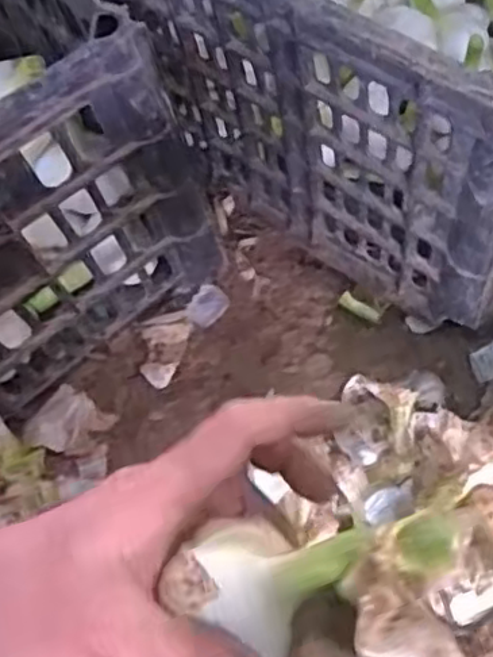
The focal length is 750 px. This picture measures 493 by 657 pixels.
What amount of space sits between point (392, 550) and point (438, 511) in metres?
0.295

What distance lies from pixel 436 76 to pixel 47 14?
0.891 feet

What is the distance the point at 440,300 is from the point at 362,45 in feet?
0.753

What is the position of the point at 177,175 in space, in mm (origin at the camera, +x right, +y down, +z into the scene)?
(-43, -103, 501)

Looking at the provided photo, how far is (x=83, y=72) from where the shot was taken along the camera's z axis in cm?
37.9

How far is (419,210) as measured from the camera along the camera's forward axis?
481mm

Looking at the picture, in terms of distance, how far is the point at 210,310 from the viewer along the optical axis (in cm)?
62.2

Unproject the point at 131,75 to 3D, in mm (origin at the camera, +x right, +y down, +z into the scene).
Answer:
(-61, -139, 411)

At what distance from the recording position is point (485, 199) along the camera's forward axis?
409 mm

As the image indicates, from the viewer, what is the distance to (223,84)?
525 mm

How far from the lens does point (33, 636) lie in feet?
0.822

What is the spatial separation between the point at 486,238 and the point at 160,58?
10.87 inches

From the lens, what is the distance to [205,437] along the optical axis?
275 millimetres

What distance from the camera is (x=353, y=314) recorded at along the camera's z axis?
59.0cm

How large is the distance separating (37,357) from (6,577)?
1.109ft

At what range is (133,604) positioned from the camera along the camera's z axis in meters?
0.252

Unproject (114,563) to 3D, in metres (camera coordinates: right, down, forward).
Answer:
(-0.039, 0.072, 0.260)

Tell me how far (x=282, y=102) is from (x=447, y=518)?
291mm
